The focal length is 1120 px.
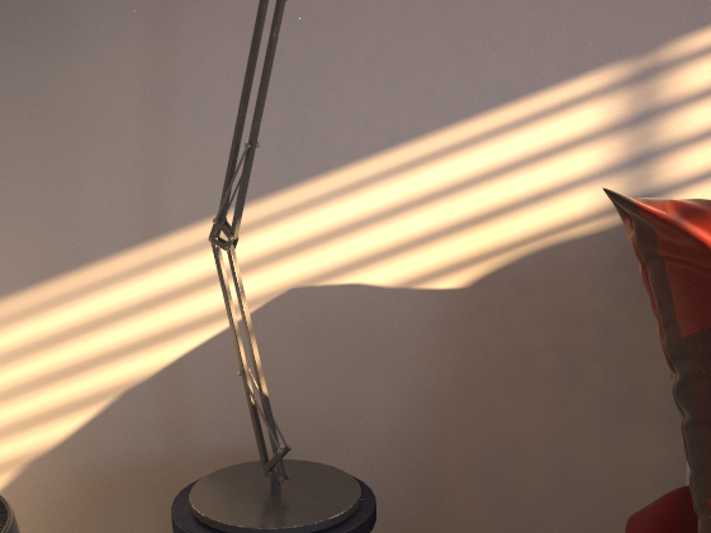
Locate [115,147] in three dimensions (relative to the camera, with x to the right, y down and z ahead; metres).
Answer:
(-0.42, -0.21, 1.99)

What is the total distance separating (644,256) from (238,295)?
2.10 ft

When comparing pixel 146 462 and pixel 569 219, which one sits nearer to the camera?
pixel 569 219

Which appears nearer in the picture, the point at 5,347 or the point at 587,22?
the point at 587,22

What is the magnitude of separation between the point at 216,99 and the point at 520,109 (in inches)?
20.6

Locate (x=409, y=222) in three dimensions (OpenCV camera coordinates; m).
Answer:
(0.10, -0.08, 1.98)

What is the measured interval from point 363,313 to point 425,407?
0.21 meters

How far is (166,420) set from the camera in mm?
2096

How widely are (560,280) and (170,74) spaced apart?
771 millimetres

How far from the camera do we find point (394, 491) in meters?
2.09

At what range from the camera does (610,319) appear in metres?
1.99

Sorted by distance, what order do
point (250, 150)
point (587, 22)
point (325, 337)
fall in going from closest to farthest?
point (250, 150) < point (587, 22) < point (325, 337)

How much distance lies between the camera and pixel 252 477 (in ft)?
6.14

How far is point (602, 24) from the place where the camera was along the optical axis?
188 centimetres

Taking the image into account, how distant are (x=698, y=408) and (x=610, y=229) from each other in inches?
16.8

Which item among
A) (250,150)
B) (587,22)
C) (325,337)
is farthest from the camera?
(325,337)

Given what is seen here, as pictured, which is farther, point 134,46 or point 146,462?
point 146,462

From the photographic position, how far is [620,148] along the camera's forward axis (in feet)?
6.31

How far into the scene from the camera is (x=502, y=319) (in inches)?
78.8

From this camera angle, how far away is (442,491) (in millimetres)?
2080

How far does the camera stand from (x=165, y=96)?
1969 millimetres

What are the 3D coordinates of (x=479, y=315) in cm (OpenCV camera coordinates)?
(22, 9, 200)

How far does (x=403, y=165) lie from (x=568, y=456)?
0.61 meters
